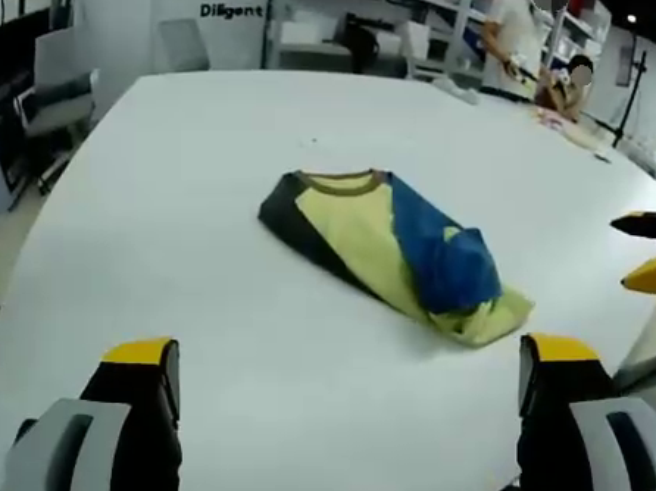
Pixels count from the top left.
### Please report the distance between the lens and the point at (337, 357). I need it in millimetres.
The camera is 264 millimetres from the point at (337, 357).

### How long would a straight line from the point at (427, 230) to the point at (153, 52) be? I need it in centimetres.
Straight line: 238.3 centimetres.

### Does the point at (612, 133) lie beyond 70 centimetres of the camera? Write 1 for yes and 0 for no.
1

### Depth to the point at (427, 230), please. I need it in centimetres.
The depth is 36.8 centimetres.

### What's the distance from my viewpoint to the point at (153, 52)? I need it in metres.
The camera is 1.706 metres from the point at (153, 52).

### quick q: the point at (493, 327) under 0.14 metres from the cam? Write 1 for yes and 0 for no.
0

